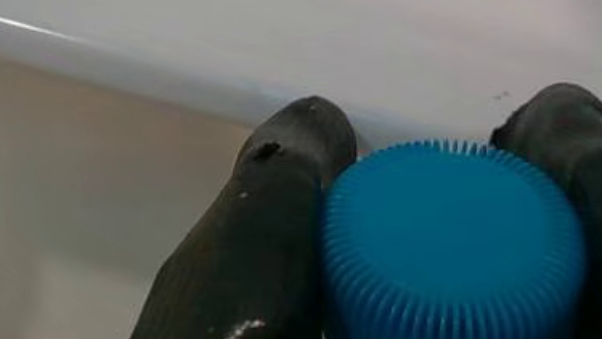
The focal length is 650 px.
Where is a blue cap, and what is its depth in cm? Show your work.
Position in the image: (455, 246)
Endpoints: (326, 285), (580, 285)
Size in the image = 580 - 326 = 254 px
True size: about 2.6 cm
Distance = focal length * true size / size in the image = 650 * 2.6 / 254 = 6.7 cm
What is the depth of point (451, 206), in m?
0.073
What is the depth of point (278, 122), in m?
0.089
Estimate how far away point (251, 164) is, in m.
0.078
